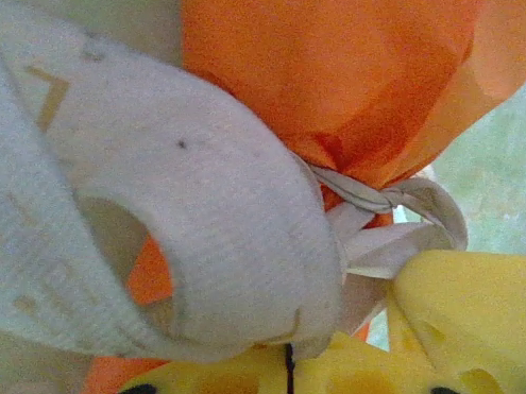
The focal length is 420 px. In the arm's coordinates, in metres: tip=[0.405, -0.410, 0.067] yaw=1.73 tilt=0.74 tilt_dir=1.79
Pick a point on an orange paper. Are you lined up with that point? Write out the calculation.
Orange paper: pixel (351, 39)
Going straight down, the gripper lands at: (190, 234)
Gap right in the image ≈ 0.021 m
Gap up in the image ≈ 0.058 m
Image right, in the arm's axes = (cos(yaw), sin(yaw)) = (cos(1.73), sin(1.73)) = (-0.159, 0.987)
Image up, in the arm's axes = (-sin(yaw), cos(yaw)) = (-0.987, -0.159)
Move = gap right × image right + gap up × image up = 0.021 × (-0.159, 0.987) + 0.058 × (-0.987, -0.159) = (-0.061, 0.012) m
Target = tip + move = (0.405, -0.410) + (-0.061, 0.012) = (0.344, -0.398) m
Length of the move = √((-0.061)² + 0.012²) = 0.062 m
Lined up (within 0.02 m)? 0.062 ≥ 0.02, so no
